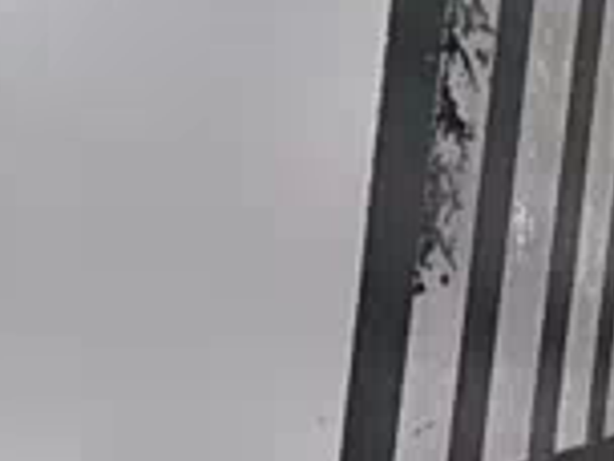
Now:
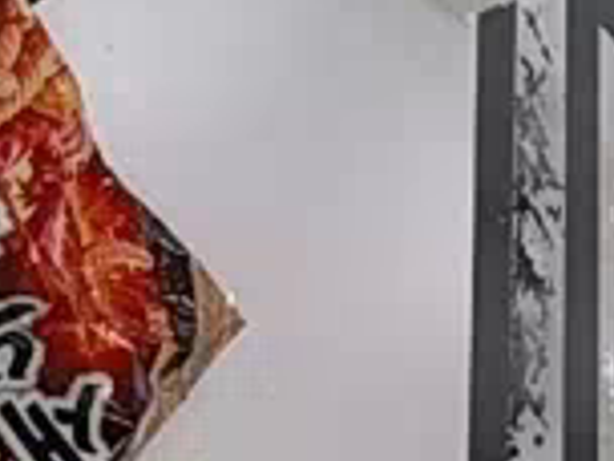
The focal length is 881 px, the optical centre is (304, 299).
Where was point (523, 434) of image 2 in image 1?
[430, 272]
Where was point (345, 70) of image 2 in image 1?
out of view
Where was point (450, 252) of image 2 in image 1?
[361, 59]
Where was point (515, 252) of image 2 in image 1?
[439, 93]
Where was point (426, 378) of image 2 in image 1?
[328, 176]
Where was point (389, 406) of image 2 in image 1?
[290, 198]
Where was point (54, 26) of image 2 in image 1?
out of view
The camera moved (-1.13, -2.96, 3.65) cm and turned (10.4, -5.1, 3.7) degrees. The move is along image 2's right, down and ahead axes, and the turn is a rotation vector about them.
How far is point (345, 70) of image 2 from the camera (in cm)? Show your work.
Same point in image 1: out of view, so can't triangulate
Estimated depth ≈ 54.8 cm
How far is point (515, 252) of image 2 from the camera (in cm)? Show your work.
Same point in image 1: (439, 93)
Lens distortion: small
With the camera's turn undone = (439, 93) rotated by (-10.4, 5.1, -3.7) degrees = (508, 244)
Parallax in y = 244 − 252 = -8 px, too small to triangulate
Estimated depth ≈ 256.8 cm
